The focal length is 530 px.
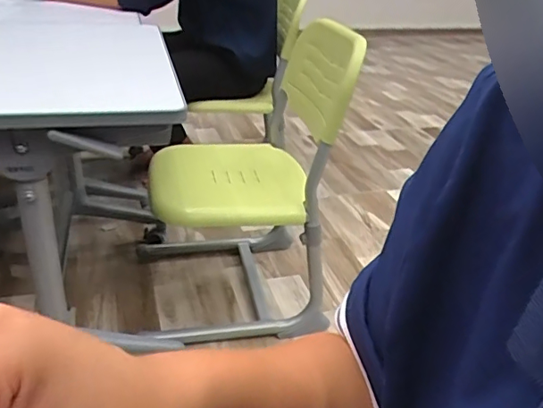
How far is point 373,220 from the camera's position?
65.46 inches

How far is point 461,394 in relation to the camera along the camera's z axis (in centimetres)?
22.2

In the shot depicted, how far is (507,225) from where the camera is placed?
220mm

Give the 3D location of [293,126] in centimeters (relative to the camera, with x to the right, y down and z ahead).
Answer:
(8.6, -30.4, 207.5)

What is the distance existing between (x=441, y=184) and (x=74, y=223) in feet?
4.446

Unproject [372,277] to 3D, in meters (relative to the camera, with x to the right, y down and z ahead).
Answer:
(0.063, 0.046, 0.328)

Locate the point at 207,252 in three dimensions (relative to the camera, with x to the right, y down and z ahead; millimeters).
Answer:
(-179, 137, 1483)

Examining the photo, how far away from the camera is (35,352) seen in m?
0.133

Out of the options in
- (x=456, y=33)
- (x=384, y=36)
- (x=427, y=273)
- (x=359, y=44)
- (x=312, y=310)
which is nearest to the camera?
(x=427, y=273)

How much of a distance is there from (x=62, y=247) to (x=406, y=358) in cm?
127.7

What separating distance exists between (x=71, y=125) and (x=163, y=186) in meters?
0.396

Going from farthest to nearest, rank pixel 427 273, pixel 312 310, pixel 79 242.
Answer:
pixel 79 242 → pixel 312 310 → pixel 427 273

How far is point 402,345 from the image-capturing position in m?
0.251

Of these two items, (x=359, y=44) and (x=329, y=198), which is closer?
(x=359, y=44)

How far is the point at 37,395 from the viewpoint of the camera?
0.133 meters

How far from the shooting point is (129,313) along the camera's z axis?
4.583 feet

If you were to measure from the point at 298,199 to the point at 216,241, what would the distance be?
441mm

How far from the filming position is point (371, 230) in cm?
161.8

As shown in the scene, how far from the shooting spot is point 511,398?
20.5 centimetres

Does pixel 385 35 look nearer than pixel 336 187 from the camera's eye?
No

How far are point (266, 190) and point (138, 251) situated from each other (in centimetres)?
47.7

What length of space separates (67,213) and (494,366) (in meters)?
1.307

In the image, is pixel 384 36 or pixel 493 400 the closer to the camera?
pixel 493 400
